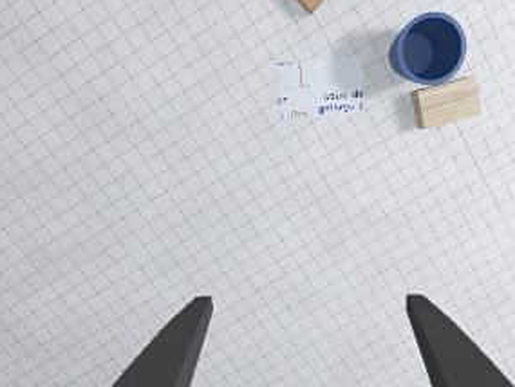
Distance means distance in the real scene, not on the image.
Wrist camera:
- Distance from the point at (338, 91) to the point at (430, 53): 9.7 centimeters
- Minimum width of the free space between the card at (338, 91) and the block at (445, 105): 4.8 centimeters
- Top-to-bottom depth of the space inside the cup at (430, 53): 5.1 centimeters
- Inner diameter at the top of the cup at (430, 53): 5.2 centimeters
